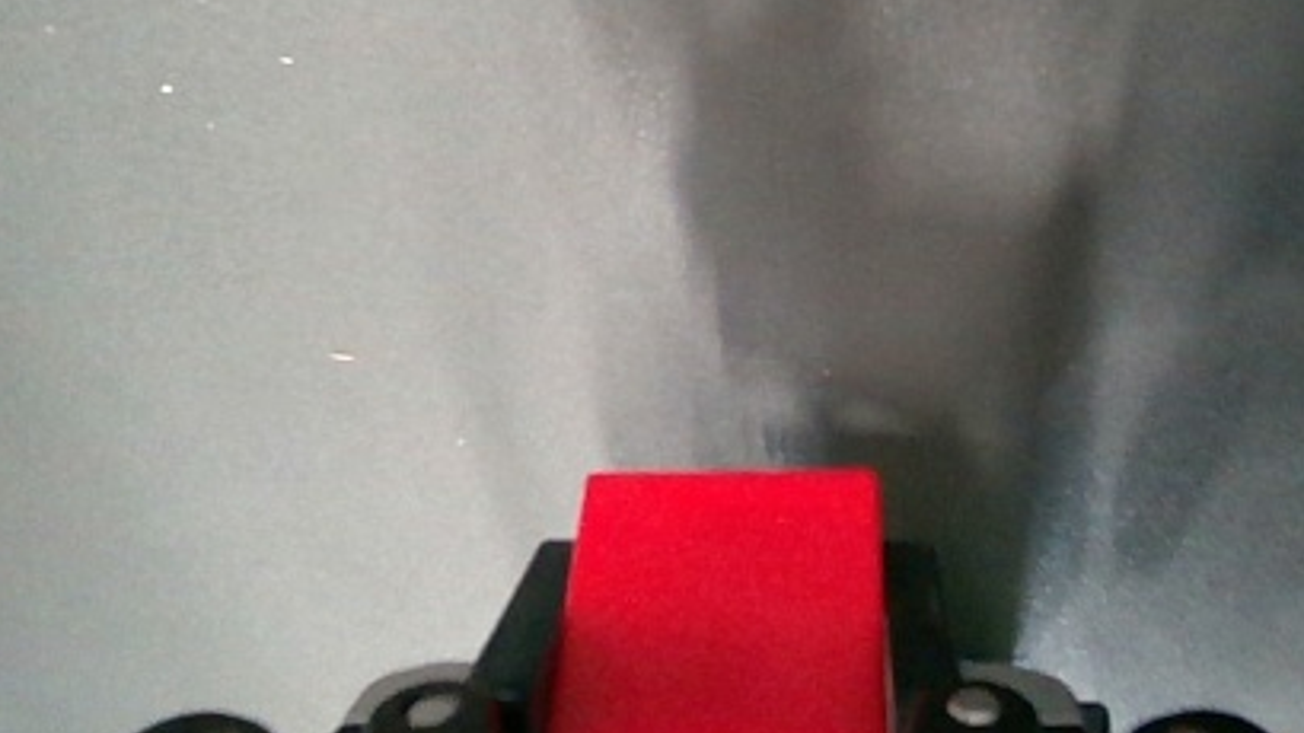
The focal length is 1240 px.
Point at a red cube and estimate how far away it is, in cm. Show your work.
Position in the image: (718, 654)
Endpoints: (553, 678), (894, 678)
Size in the image = 894 − 553 = 341 px
Real size ≈ 3.4 cm
Distance from the camera = focal length × real size / size in the image = 1240 × 3.4 / 341 = 12.4 cm
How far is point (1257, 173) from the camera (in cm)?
14.2
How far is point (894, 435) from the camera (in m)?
0.183
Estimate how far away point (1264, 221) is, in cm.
14.6
